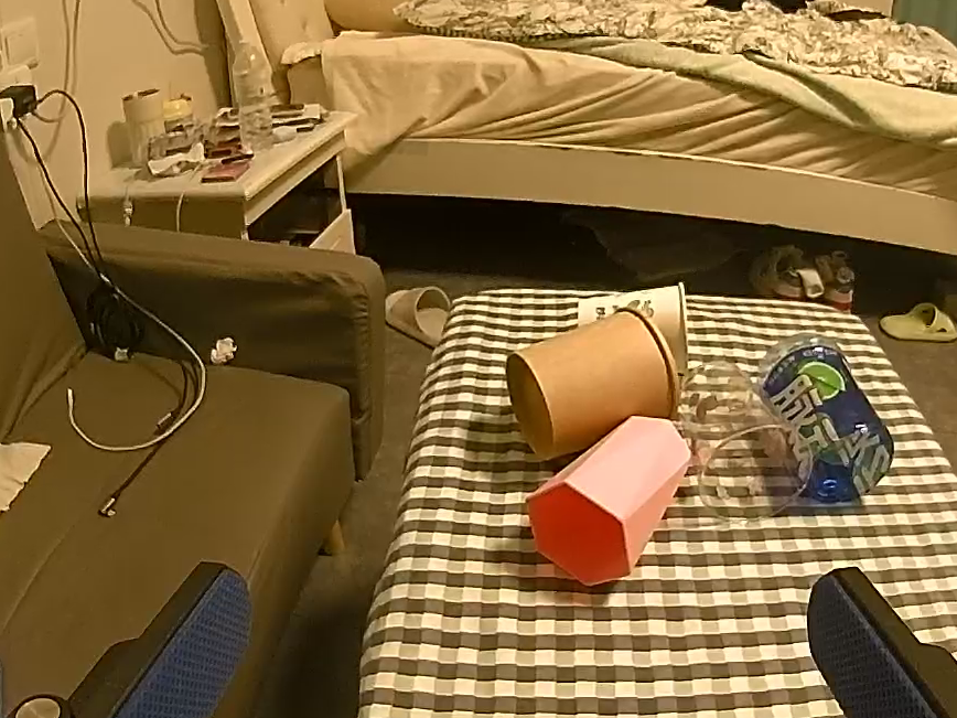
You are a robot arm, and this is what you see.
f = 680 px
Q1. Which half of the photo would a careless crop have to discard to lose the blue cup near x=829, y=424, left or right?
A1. Right.

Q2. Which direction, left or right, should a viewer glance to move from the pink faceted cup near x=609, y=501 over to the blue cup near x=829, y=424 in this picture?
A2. Right.

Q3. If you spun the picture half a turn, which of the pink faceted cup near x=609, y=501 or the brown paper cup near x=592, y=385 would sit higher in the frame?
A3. The pink faceted cup.

